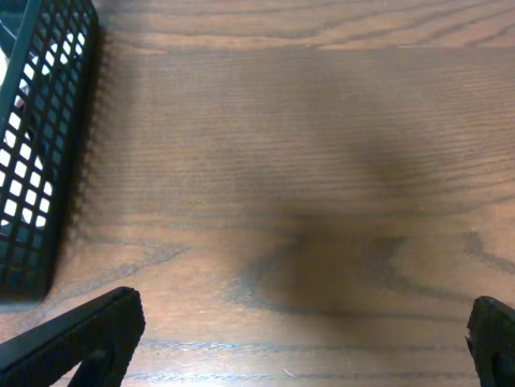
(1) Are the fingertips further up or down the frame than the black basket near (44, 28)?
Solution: down
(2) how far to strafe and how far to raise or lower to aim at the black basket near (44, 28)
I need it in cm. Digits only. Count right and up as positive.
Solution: -17.8, 7.5
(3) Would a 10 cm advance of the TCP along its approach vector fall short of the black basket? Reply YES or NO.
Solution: YES
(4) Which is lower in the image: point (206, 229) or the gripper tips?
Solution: the gripper tips
